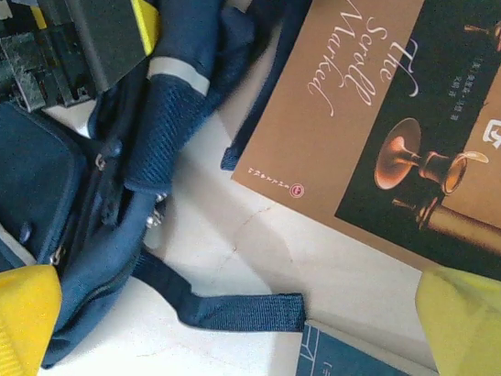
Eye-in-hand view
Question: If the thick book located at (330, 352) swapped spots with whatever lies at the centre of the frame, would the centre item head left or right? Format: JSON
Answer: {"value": "right"}

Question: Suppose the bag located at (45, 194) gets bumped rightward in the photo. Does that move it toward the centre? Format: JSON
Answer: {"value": "yes"}

